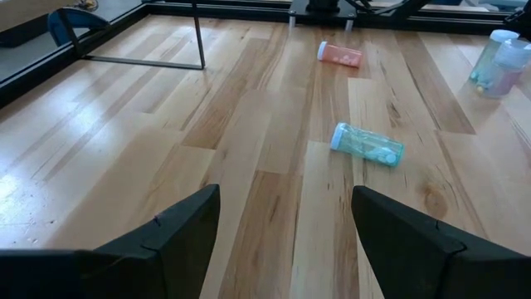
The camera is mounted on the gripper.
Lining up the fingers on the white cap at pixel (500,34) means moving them 26.7cm to the right and 7.8cm up.
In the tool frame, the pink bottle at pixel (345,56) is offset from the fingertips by 10.2cm to the right, 5.2cm up and 31.4cm forward.
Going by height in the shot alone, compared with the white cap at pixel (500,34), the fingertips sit lower.
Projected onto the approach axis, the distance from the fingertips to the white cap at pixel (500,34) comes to 25.1cm.
